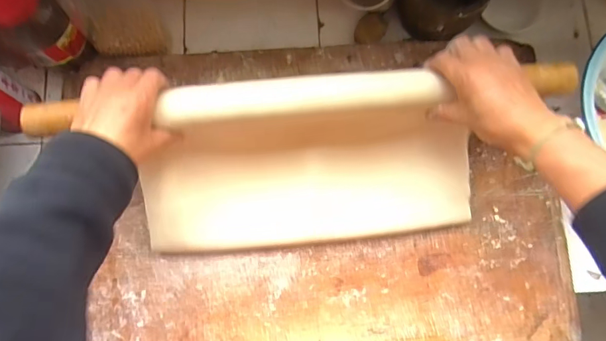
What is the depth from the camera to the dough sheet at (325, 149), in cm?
48.9
